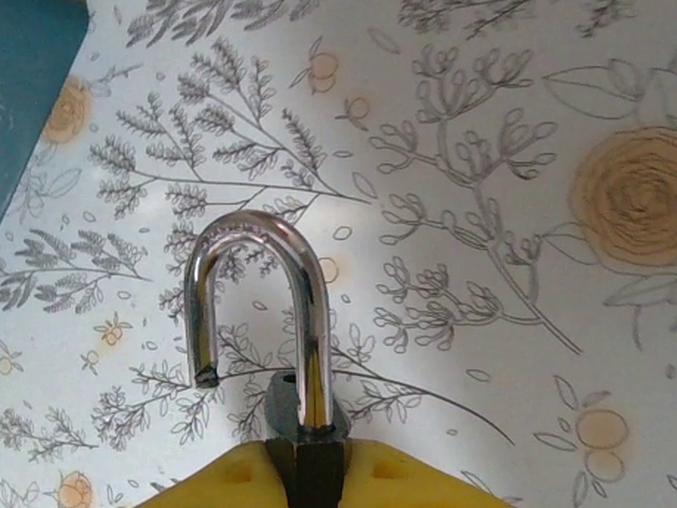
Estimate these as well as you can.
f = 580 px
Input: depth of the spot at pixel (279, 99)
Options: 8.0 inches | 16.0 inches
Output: 8.0 inches
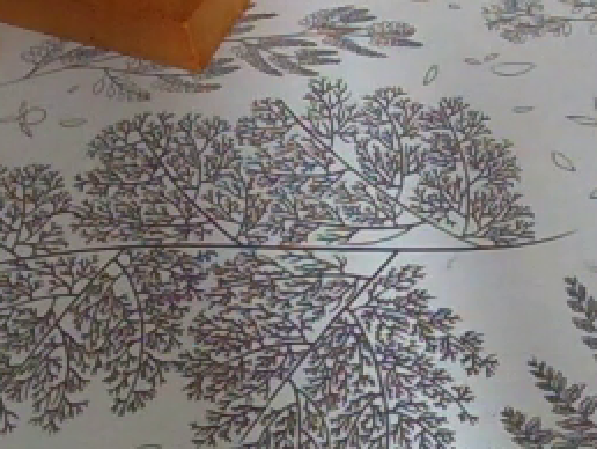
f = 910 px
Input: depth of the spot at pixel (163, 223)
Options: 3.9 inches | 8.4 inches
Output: 8.4 inches
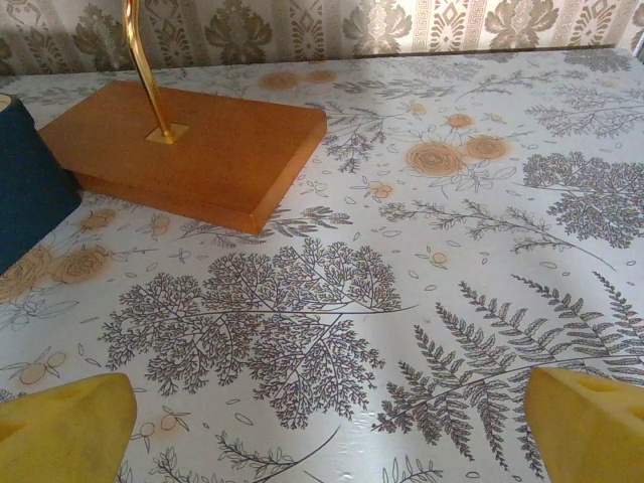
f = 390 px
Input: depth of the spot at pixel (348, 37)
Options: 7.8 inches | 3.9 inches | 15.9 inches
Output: 15.9 inches
